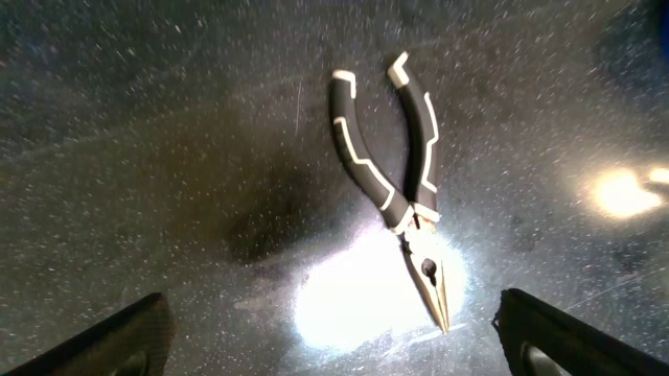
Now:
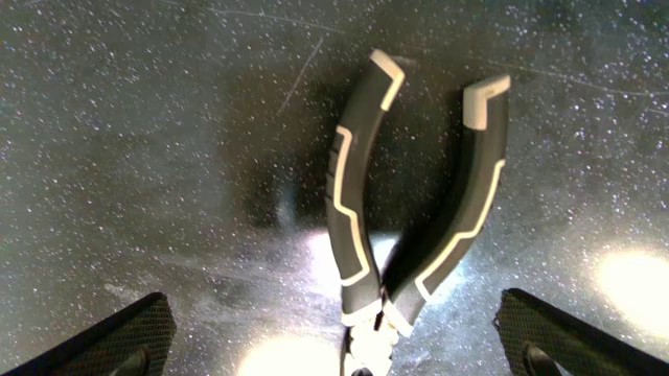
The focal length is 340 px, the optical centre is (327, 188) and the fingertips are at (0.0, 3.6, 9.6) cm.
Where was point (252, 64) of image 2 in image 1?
[268, 114]
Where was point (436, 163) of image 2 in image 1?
[395, 117]
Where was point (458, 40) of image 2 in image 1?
[369, 49]
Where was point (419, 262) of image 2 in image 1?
[418, 172]
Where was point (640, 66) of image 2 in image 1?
[462, 21]
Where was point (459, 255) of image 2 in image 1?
[437, 154]
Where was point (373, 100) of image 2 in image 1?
[346, 96]
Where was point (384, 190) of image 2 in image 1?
[377, 146]
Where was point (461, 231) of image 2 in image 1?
[429, 140]
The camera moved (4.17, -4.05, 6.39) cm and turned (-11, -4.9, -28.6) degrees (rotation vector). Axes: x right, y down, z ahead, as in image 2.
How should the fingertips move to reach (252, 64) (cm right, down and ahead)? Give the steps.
In image 1: (268, 114)
Lens distortion: small
Without the rotation = (268, 114) rotated by (11, 4.9, 28.6) degrees = (355, 31)
Shift in x = 355 - 252 = 103 px
Pixels from centre = 355 - 327 = 28 px
Depth = (focal length × move right - pixels from centre × move ahead) / shift = (340 × 4.17 - 28 × 6.39) / 103 = (1417.8 - 178.92) / 103 = 1238.88 / 103 = 12.0 cm
Right of the camera = (x - centre x) × depth / focal length = (252 - 327) × 12.0 / 340 = -2.6 cm
Down from the camera = (y - centre y) × depth / focal length = (64 - 188) × 12.0 / 340 = -4.4 cm
Offset = (right, down, depth) - fingertips = (-2.6, -4.4, 12.0) - (0.0, 3.6, 9.6) = (-2.6, -8.0, 2.4) cm
If I closed now, would that point be between the fingertips? no
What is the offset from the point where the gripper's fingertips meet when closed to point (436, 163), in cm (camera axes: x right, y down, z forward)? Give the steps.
In image 1: (395, 117)
Lens distortion: small
Without the rotation = (395, 117) rotated by (11, 4.9, 28.6) degrees = (474, 98)
Shift in y = 98 - 163 = -65 px
Pixels from centre = 98 - 188 = -90 px
Depth = (focal length × move down - pixels from centre × move ahead) / shift = (340 × (-4.05) - (-90) × 6.39) / (-65) = (-1377 - (-575.1)) / (-65) = -801.9 / (-65) = 12.3 cm
Right of the camera = (x - centre x) × depth / focal length = (436 - 327) × 12.3 / 340 = 3.9 cm
Down from the camera = (y - centre y) × depth / focal length = (163 - 188) × 12.3 / 340 = -0.9 cm
Offset = (right, down, depth) - fingertips = (3.9, -0.9, 12.3) - (0.0, 3.6, 9.6) = (3.9, -4.5, 2.7) cm
If I closed now, would that point be between the fingertips? no
